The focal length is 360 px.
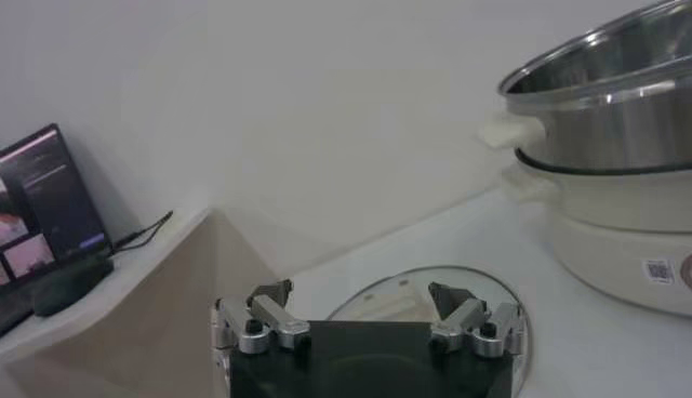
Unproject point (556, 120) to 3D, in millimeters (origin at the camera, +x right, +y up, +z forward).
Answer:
(169, 65, 286)

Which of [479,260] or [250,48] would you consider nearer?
[479,260]

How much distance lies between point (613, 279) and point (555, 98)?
0.594ft

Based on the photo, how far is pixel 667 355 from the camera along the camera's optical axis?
283 millimetres

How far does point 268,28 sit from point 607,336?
0.609 metres

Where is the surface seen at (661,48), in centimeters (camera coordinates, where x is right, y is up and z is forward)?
(35.5, 17.2, 39.9)

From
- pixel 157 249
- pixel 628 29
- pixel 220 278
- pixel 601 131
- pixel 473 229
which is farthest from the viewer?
pixel 220 278

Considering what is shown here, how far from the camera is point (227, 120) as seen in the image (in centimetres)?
63.6

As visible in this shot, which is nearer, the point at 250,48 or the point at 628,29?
the point at 628,29

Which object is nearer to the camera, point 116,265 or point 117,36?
point 116,265

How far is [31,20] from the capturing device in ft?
1.937

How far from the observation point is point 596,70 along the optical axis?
1.347ft

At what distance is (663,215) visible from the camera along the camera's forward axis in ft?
0.861

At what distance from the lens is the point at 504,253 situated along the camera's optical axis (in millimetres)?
484

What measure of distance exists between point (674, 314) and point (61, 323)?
1.974 ft

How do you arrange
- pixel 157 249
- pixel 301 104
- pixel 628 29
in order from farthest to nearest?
pixel 301 104
pixel 157 249
pixel 628 29

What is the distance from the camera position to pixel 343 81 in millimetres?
610

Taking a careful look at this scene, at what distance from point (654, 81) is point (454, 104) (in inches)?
15.79

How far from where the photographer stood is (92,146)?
65.5 centimetres

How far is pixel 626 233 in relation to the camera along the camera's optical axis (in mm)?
293

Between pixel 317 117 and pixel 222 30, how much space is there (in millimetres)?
210

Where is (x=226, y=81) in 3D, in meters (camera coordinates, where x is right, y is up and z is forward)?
(-0.210, 0.206, 0.615)

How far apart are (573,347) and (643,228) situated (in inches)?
4.88
